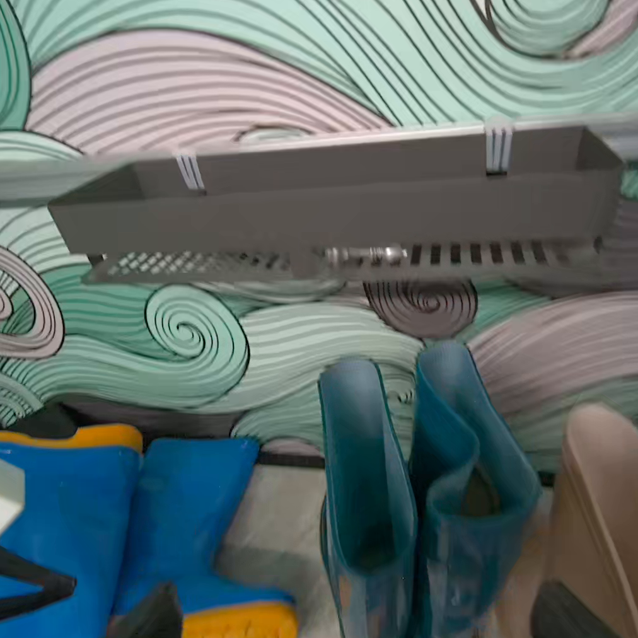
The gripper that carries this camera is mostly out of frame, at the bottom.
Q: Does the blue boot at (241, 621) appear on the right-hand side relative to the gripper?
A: No
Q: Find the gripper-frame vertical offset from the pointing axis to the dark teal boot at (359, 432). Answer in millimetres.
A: Down 73 millimetres
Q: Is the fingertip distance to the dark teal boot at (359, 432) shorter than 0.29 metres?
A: Yes
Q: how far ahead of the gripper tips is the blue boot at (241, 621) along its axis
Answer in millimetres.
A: 180 millimetres
